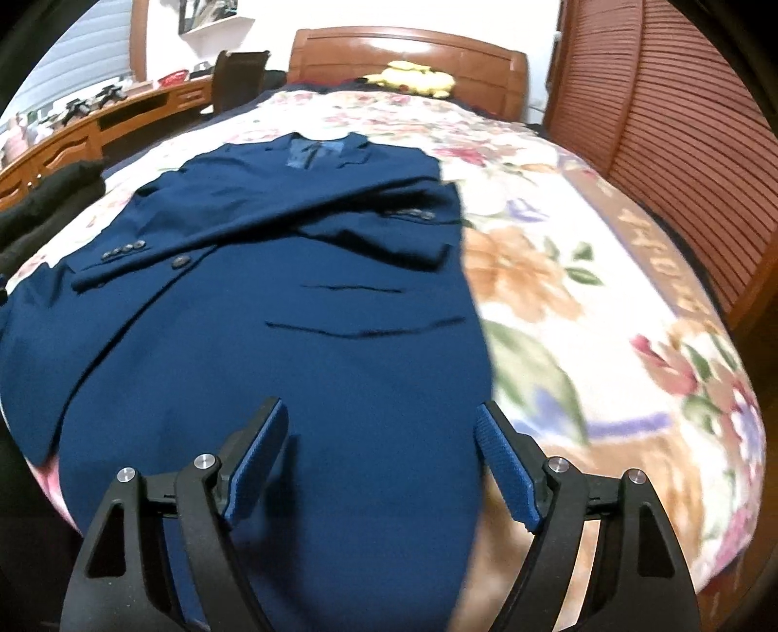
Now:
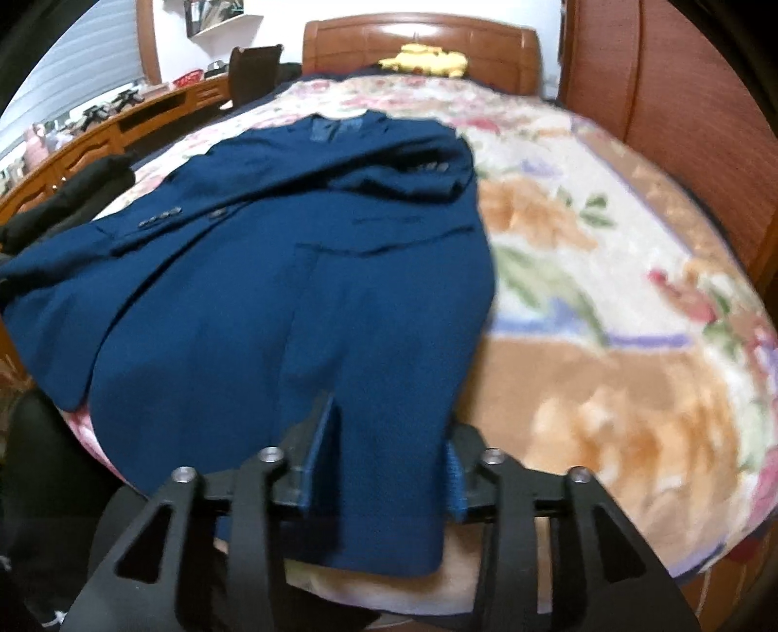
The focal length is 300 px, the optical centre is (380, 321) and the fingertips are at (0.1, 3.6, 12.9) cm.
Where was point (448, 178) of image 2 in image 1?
[435, 236]
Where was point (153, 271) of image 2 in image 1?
[114, 331]
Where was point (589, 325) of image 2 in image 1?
[572, 420]
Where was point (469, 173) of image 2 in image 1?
[457, 228]
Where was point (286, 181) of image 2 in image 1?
[257, 223]
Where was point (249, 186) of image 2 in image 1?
[218, 225]
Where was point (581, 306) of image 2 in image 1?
[565, 395]
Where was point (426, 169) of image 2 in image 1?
[410, 218]
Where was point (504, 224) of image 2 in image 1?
[490, 289]
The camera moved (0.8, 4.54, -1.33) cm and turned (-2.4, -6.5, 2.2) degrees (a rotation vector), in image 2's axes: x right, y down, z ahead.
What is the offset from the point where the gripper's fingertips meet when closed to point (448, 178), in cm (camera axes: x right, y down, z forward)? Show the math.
In image 1: (435, 236)
Lens distortion: too large to triangulate
Depth by eye ≈ 26.3 cm
Right of the camera ≈ 6.6 cm
Down from the camera ≈ -14.0 cm
Offset = (right, down, depth) − fingertips = (6.6, -14.0, 26.3) − (0.1, 3.6, 12.9) = (6.5, -17.6, 13.4) cm
Would closing now pinch that exact spot? no
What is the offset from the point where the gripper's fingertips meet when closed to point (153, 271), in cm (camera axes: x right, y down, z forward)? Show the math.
In image 1: (114, 331)
Lens distortion: too large to triangulate
Depth by eye ≈ 18.0 cm
Right of the camera ≈ -17.5 cm
Down from the camera ≈ -3.9 cm
Offset = (right, down, depth) − fingertips = (-17.5, -3.9, 18.0) − (0.1, 3.6, 12.9) = (-17.6, -7.5, 5.1) cm
Would closing now pinch that exact spot? no
